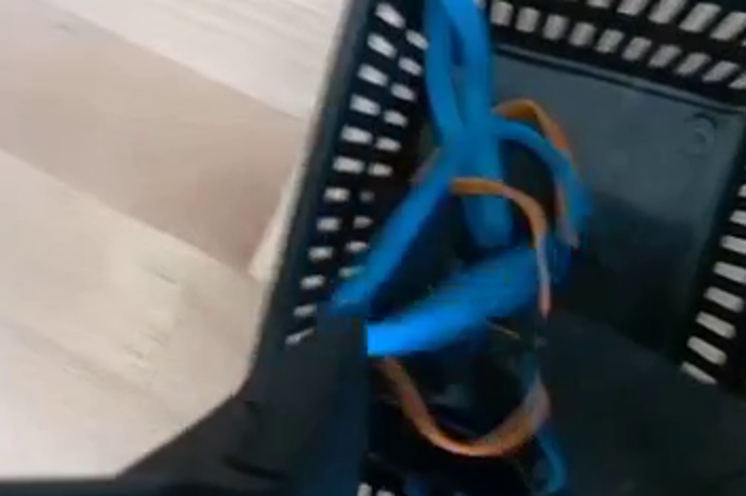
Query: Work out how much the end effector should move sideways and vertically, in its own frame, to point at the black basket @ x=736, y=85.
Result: Go 73mm right and 28mm up.
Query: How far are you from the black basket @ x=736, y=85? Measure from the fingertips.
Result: The black basket @ x=736, y=85 is 108mm away.
